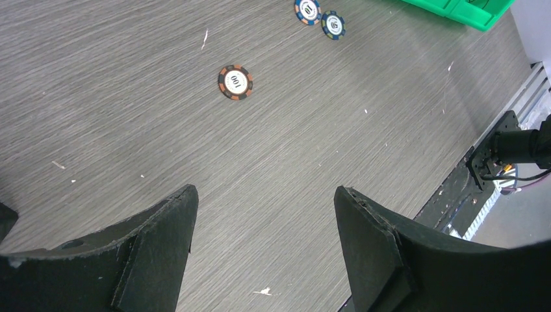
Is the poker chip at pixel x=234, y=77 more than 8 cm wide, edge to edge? No.
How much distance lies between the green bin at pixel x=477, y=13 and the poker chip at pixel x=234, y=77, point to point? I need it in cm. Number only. 45.3
